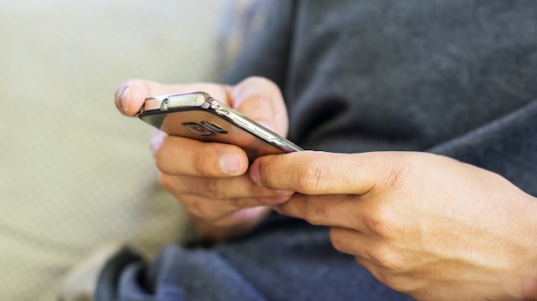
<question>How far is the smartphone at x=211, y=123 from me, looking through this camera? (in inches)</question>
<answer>17.5 inches.</answer>
